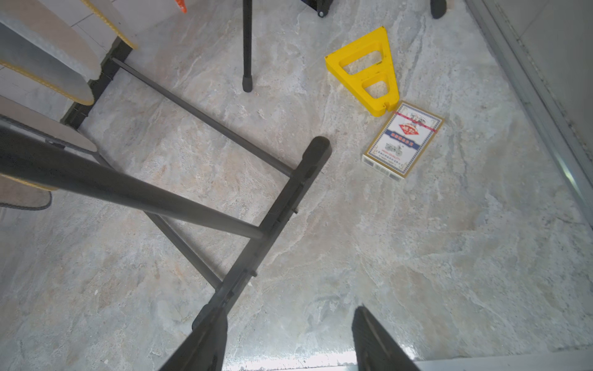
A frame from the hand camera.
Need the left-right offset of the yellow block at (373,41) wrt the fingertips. 130 mm to the right
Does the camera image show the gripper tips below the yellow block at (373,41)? Yes
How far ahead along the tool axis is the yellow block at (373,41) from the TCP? About 324 mm
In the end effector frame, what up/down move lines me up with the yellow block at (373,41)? 144 mm up
